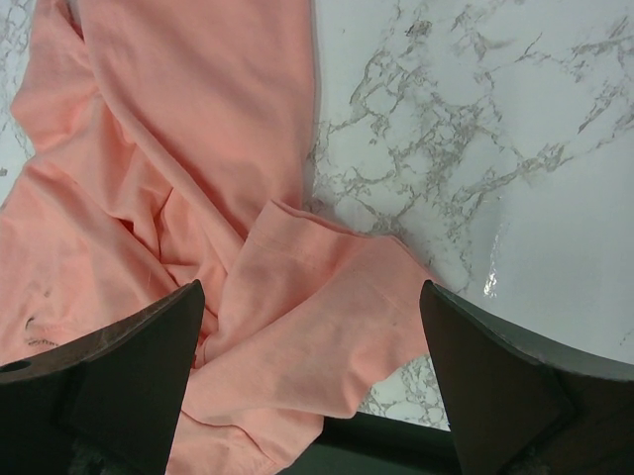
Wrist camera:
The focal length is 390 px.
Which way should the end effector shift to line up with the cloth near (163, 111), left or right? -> left
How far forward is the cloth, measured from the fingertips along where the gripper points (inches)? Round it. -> 5 inches
